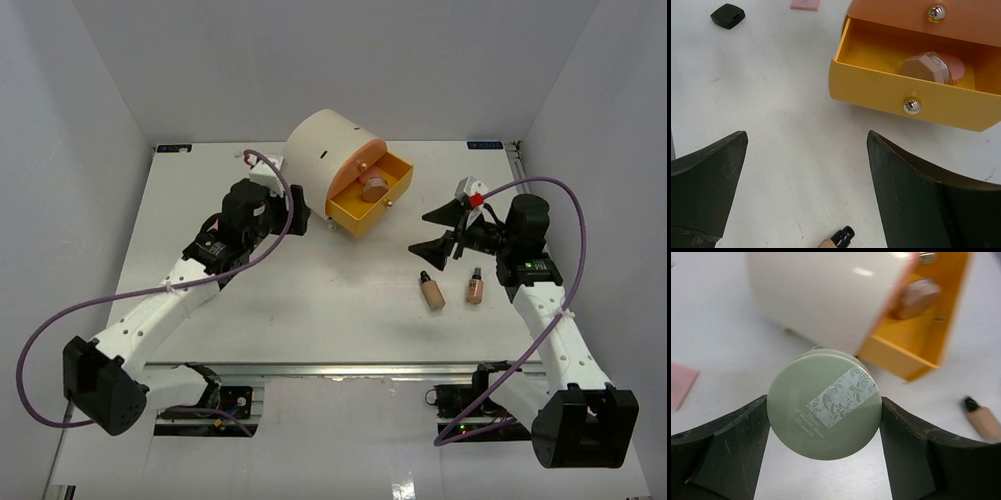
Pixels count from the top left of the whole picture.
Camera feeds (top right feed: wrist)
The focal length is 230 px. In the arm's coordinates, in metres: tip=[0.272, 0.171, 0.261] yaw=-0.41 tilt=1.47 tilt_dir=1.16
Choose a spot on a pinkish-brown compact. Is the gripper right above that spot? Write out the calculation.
Pinkish-brown compact: at (934, 67)
Spot straight below the gripper: (811, 209)
Error right in the picture ≈ 0.156 m
Error up in the picture ≈ 0.138 m
Picture right, in the arm's axes = (cos(yaw), sin(yaw)) = (cos(-0.41), sin(-0.41)) = (0.917, -0.399)
Picture up, in the arm's axes = (-sin(yaw), cos(yaw)) = (0.399, 0.917)
Move = error right * picture right + error up * picture up = 0.156 * (0.917, -0.399) + 0.138 * (0.399, 0.917) = (0.198, 0.064) m
New position = tip + move = (0.272, 0.171) + (0.198, 0.064) = (0.470, 0.235) m
Distance to move = sqrt(0.198^2 + 0.064^2) = 0.208 m
Lined up (within 0.02 m)? 0.208 >= 0.02, so no
